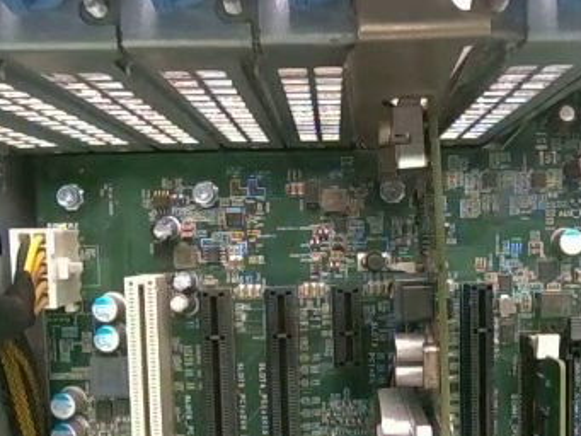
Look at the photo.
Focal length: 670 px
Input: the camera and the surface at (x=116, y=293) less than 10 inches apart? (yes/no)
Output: Yes.
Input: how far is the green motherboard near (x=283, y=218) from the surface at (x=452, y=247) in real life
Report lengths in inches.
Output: 2
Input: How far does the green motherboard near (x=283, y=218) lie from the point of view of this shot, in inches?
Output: 8
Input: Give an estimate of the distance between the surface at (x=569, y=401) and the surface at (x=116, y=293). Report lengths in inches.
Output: 6
